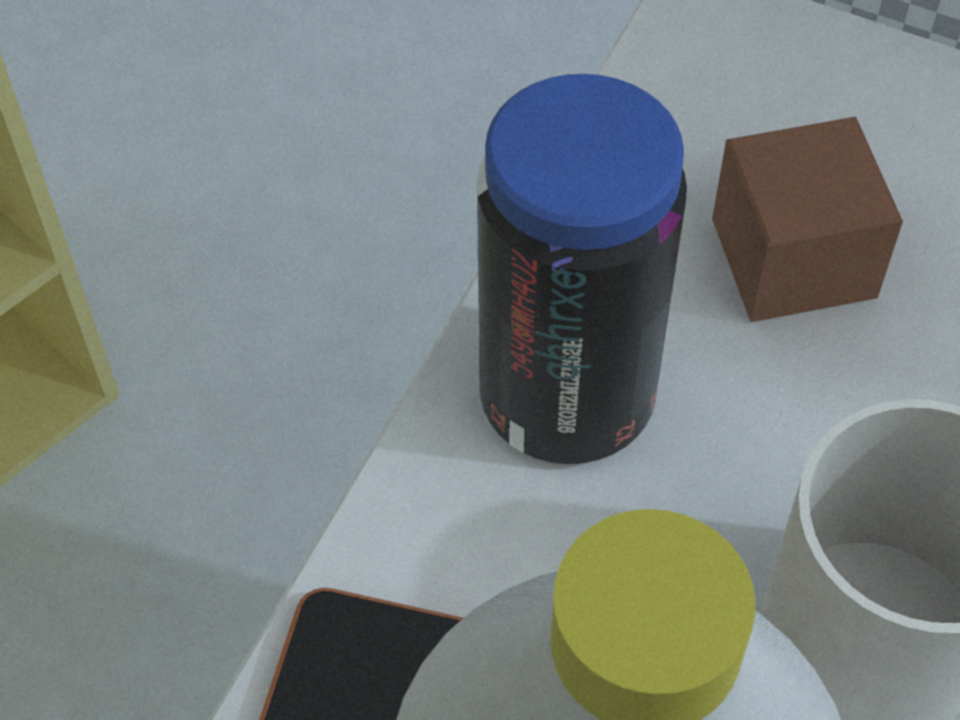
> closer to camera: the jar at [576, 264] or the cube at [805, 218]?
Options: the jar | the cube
the jar
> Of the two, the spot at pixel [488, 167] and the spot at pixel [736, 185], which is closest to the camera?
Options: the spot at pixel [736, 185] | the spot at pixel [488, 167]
the spot at pixel [488, 167]
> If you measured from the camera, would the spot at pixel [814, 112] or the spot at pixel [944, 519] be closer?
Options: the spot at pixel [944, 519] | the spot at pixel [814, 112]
the spot at pixel [944, 519]
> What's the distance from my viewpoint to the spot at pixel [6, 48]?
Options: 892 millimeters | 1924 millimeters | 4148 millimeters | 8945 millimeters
1924 millimeters
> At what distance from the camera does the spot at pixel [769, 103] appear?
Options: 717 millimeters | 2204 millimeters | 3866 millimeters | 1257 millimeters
717 millimeters
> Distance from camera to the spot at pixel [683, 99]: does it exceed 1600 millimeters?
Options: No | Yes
No
